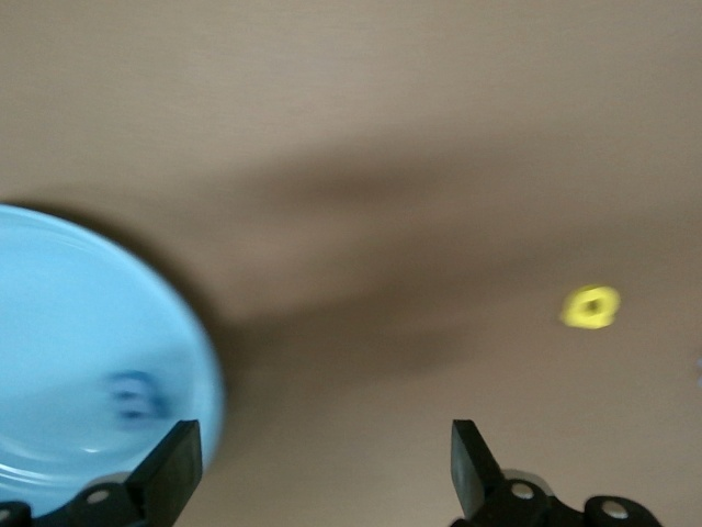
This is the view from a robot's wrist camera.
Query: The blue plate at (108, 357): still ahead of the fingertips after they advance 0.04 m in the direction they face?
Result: yes
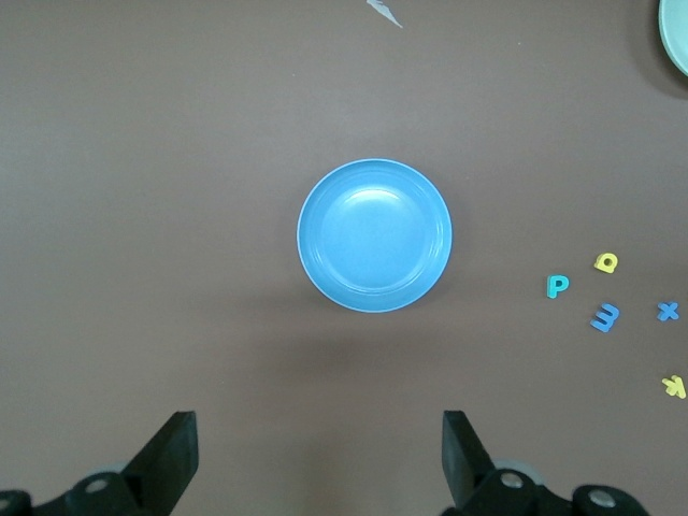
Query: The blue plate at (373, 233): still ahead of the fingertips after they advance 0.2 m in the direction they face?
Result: yes
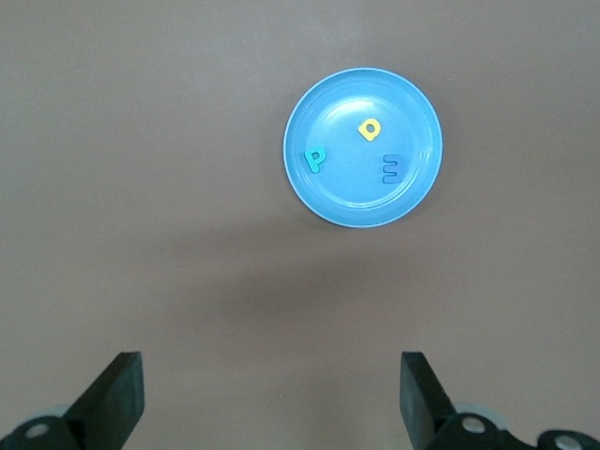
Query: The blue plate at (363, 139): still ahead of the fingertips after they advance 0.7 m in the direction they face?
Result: no
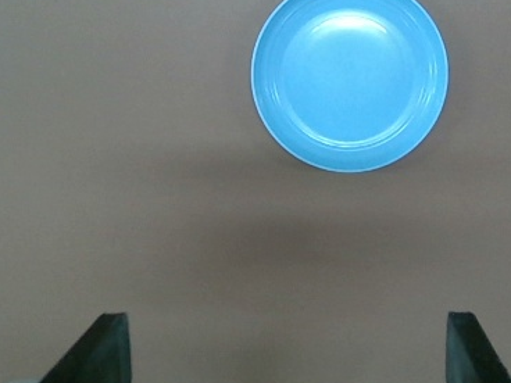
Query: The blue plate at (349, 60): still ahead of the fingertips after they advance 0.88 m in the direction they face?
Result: no
